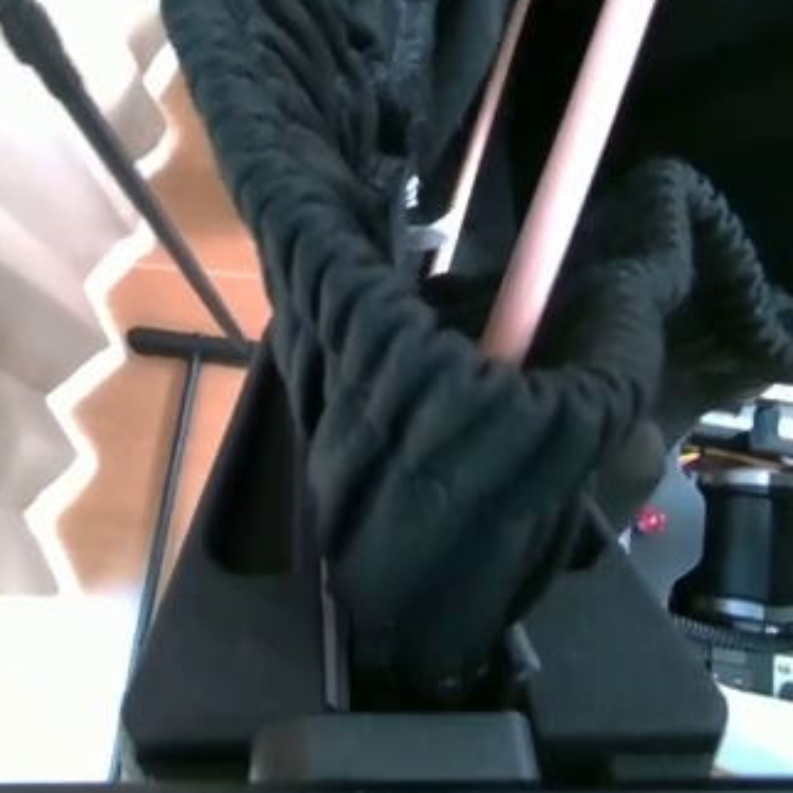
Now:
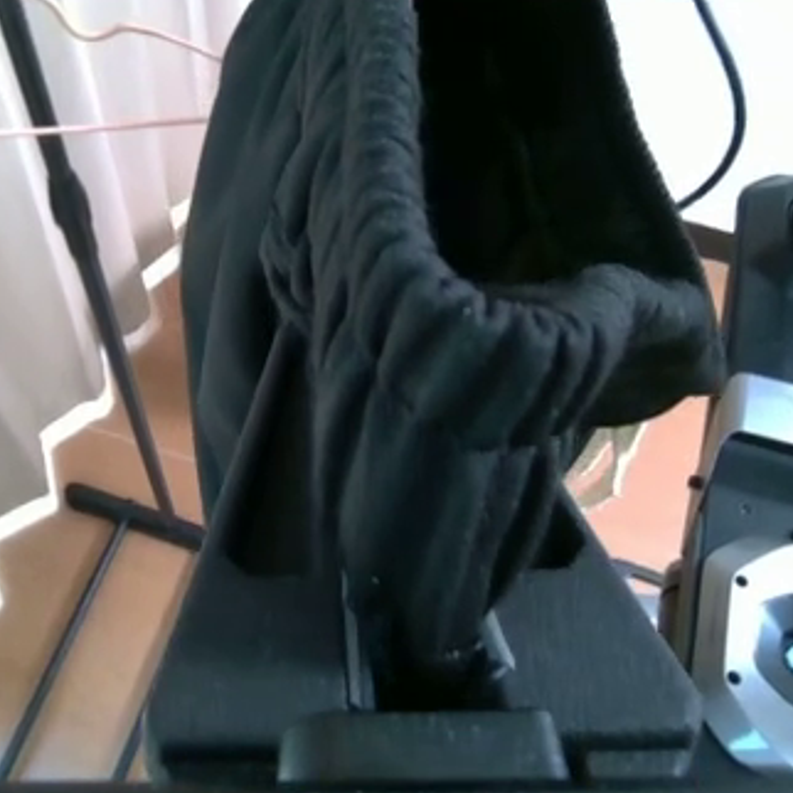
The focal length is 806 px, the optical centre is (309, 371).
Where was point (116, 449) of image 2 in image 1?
[167, 281]
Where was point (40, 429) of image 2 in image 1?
[83, 280]
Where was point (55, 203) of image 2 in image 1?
[10, 34]
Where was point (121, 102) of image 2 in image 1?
out of view
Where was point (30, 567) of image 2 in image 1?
[114, 420]
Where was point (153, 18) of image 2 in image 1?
out of view
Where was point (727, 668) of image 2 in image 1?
out of view
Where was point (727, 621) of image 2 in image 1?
out of view
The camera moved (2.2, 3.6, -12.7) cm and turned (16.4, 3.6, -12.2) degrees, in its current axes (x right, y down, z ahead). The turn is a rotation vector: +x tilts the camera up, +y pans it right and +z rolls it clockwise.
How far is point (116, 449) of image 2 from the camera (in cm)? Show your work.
Same point in image 1: (167, 281)
Lens distortion: small
With the camera's turn undone = (167, 281) rotated by (-16.4, -3.6, 12.2) degrees = (111, 478)
Parallax in y = 478 - 449 = 29 px
Pixels from centre = 478 - 371 = 107 px
Depth = (focal length × move down - pixels from centre × move ahead) / parallax = (806 × 3.6 - 107 × (-12.7)) / 29 = (2901.6 - (-1358.9)) / 29 = 4260.5 / 29 = 146.9 cm
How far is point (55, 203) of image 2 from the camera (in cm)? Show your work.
Same point in image 1: (10, 34)
Lens distortion: small
With the camera's turn undone = (10, 34) rotated by (-16.4, -3.6, 12.2) degrees = (29, 221)
Parallax in x = 29 - 55 = -26 px
Pixels from centre = 29 - 309 = -280 px
Depth = (focal length × move right - pixels from centre × move ahead) / parallax = (806 × 2.2 - (-280) × (-12.7)) / (-26) = (1773.2 - 3556) / (-26) = -1782.8 / (-26) = 68.6 cm
